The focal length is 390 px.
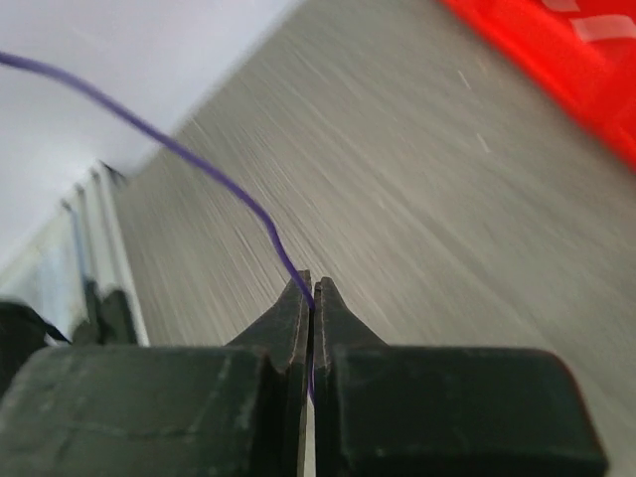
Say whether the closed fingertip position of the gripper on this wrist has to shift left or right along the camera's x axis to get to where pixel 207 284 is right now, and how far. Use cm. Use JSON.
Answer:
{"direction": "left", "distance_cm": 8.8}

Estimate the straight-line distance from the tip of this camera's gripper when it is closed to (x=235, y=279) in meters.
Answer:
0.165

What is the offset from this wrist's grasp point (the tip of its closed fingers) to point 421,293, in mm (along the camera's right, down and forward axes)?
(61, 14, 73)

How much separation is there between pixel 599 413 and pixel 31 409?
0.203 metres

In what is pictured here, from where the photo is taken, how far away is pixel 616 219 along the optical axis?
7.39 inches

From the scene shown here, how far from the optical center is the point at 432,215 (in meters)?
0.238

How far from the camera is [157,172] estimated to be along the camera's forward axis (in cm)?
42.5

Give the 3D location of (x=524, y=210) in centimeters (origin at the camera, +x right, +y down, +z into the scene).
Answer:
(11.2, -1.5, 21.2)

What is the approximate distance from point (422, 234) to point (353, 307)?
6.2cm

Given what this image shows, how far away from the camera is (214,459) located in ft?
0.096

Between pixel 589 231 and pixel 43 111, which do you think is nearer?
pixel 589 231

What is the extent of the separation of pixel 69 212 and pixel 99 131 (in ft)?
0.369

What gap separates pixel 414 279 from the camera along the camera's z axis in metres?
0.228

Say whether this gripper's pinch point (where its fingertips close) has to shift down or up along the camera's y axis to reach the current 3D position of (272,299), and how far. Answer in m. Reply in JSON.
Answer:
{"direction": "down", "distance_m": 0.025}

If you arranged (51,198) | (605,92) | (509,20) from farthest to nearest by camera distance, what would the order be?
(51,198)
(509,20)
(605,92)

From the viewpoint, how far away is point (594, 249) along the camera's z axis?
187 mm

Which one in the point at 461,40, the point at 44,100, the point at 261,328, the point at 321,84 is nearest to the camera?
the point at 261,328

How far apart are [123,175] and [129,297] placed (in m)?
0.227

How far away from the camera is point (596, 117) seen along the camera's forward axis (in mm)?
176

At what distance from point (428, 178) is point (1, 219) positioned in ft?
1.725

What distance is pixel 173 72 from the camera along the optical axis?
46.6 centimetres

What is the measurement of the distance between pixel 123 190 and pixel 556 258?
435 mm

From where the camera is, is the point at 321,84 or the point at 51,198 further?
the point at 51,198

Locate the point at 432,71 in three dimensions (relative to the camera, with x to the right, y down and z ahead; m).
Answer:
(0.083, -0.122, 0.283)

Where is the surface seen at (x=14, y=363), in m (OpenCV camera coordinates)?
(-0.176, 0.072, 0.222)

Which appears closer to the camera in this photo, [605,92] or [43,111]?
[605,92]

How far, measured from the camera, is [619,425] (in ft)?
0.521
